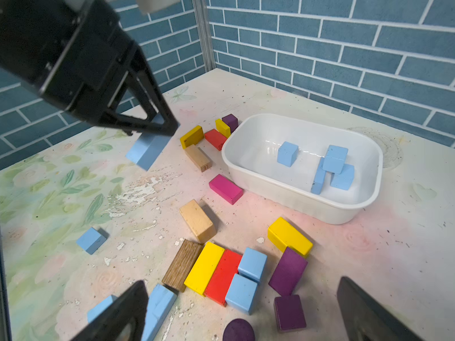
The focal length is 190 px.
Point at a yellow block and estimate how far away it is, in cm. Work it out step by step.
Location: (197, 280)
Edge pixels: (194, 263), (213, 272)
Size in pixels = √((213 - 194)² + (272 - 263)²) = 21 px
True size ≈ 2.9 cm
Depth = focal length × true size / size in pixels = 190 × 2.9 / 21 = 26.2 cm
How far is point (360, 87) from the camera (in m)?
0.48
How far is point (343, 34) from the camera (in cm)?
44.4
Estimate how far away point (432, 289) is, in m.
0.24
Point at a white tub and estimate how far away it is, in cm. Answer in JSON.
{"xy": [283, 183], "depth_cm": 28.1}
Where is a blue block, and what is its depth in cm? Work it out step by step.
Location: (254, 259)
Edge pixels: (241, 259), (263, 269)
Size in pixels = √((263 - 241)² + (269 - 259)²) = 24 px
True size ≈ 3.0 cm
Depth = focal length × true size / size in pixels = 190 × 3.0 / 24 = 23.8 cm
